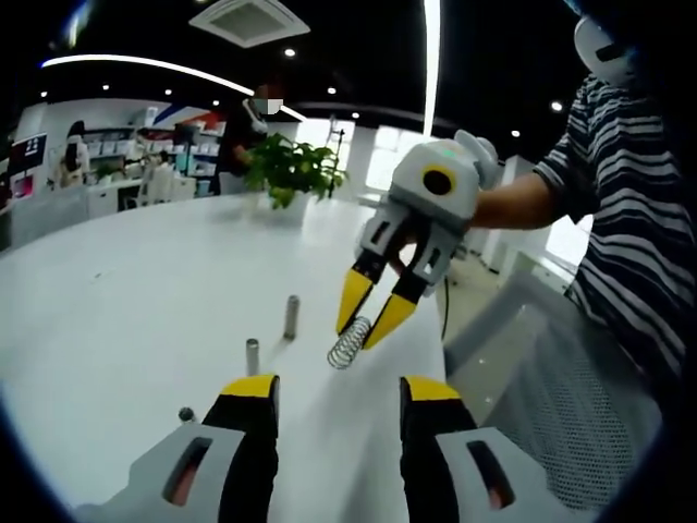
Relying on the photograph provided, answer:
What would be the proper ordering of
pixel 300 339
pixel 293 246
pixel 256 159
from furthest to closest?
pixel 256 159 > pixel 293 246 > pixel 300 339

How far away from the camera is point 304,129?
15.364ft

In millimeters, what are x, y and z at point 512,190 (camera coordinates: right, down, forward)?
(249, -119, 264)

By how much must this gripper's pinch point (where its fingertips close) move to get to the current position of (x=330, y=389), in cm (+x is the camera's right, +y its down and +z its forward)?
(-1.9, 6.2, 9.6)

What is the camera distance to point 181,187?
7.316 feet

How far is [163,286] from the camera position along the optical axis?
291mm

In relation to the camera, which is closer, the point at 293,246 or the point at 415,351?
the point at 415,351

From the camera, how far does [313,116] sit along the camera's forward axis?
15.163 ft

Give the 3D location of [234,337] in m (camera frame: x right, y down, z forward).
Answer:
(-0.133, 0.081, 0.247)

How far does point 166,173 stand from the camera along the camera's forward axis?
6.003 ft

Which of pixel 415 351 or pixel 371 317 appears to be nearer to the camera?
pixel 415 351

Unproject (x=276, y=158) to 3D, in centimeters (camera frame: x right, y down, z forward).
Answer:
(-23.6, -37.9, 69.7)

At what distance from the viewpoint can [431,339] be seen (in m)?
0.326

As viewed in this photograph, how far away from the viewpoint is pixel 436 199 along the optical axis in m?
0.171

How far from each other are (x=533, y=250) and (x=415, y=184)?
4.448m

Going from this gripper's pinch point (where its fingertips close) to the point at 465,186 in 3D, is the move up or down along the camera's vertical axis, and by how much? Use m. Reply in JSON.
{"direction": "up", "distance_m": 0.122}

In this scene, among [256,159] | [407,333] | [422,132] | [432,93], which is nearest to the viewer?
[407,333]

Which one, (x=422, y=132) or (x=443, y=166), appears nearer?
(x=443, y=166)

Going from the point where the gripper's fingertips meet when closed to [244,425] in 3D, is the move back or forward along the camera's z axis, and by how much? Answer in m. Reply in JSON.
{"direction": "back", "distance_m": 0.059}

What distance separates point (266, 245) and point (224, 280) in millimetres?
211

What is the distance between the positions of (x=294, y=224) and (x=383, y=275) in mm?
433

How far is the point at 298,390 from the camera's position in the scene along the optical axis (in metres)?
0.202

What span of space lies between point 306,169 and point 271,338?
2.039 ft

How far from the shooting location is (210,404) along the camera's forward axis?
15.5cm

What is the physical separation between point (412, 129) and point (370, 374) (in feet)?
17.224

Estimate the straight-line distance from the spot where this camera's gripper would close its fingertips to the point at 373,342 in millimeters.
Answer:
48

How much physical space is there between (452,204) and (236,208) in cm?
97.6
